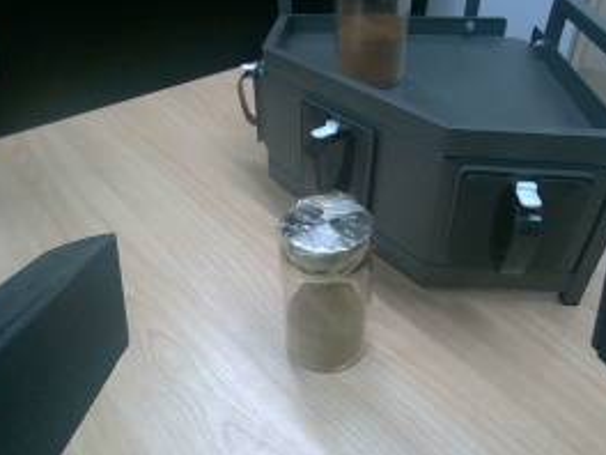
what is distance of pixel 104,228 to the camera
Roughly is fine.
Approximately 0.55 m.
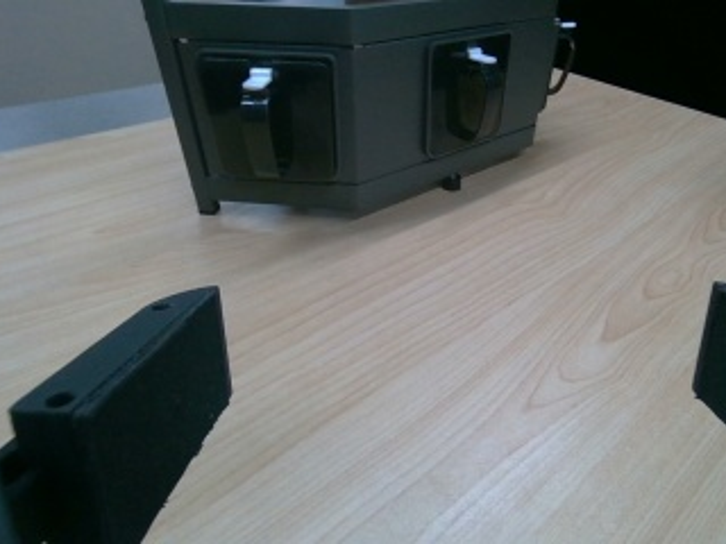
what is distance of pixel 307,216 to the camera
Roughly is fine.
Approximately 0.48 m.
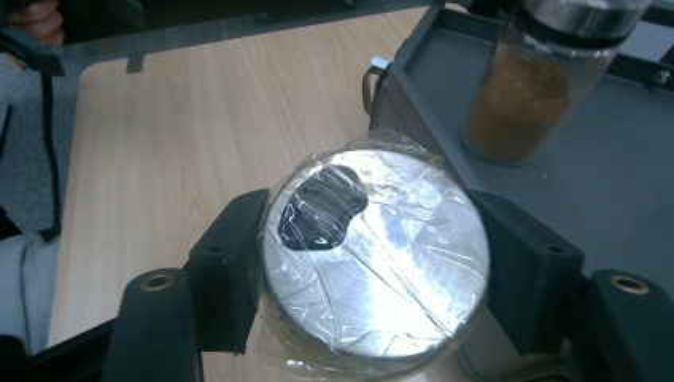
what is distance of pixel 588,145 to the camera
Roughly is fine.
Approximately 0.34 m.
